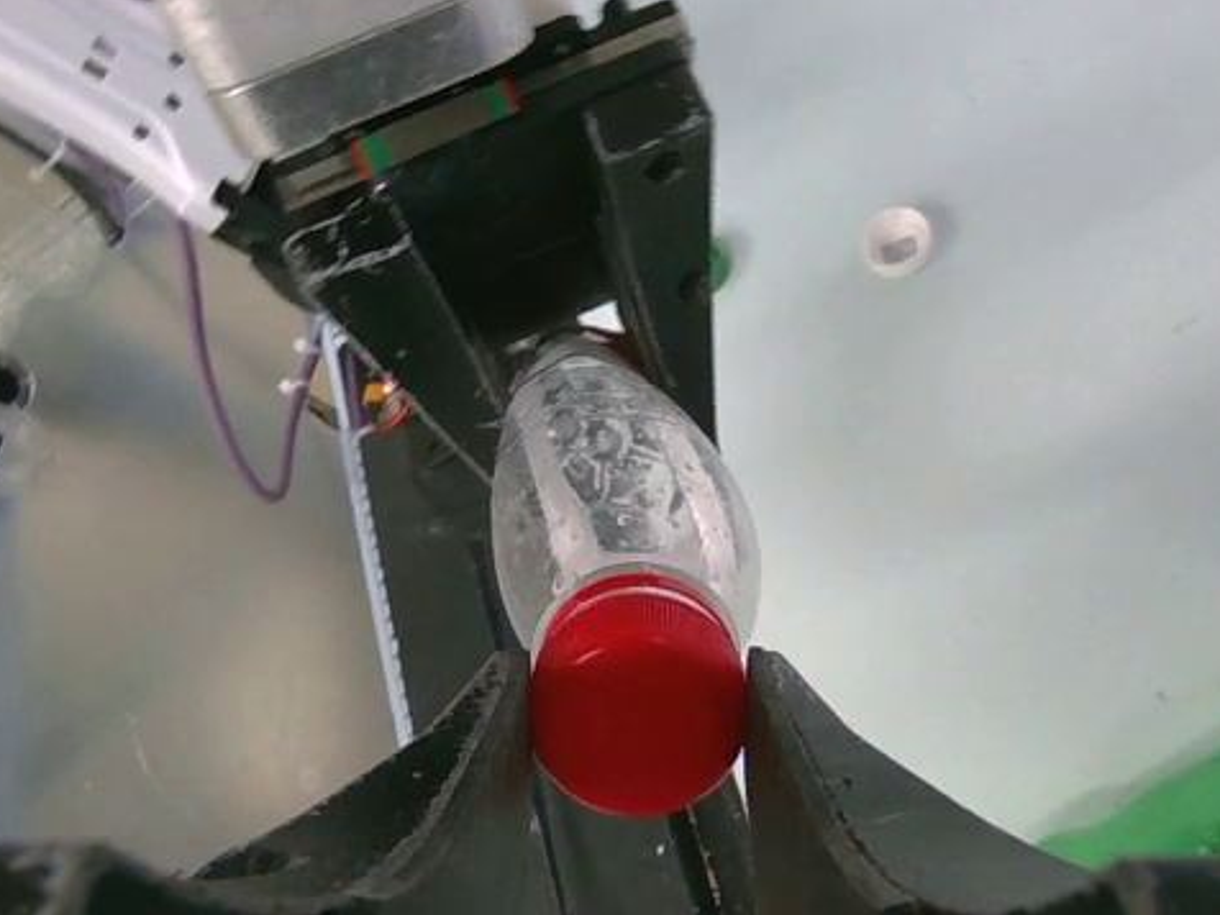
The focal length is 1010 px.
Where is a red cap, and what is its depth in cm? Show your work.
Pixel: (636, 695)
Edge pixels: (639, 575), (639, 816)
Span in pixels = 816 - 575 = 241 px
Actual span ≈ 3.5 cm
Depth = focal length * actual span / span in pixels = 1010 * 3.5 / 241 = 14.7 cm
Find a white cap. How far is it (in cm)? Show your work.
Pixel: (898, 242)
Edge pixels: (865, 242), (931, 242)
Span in pixels = 931 - 865 = 66 px
Actual span ≈ 3.0 cm
Depth = focal length * actual span / span in pixels = 1010 * 3.0 / 66 = 45.9 cm
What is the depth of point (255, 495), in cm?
60.9
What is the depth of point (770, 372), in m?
0.469
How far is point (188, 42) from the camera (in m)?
0.119
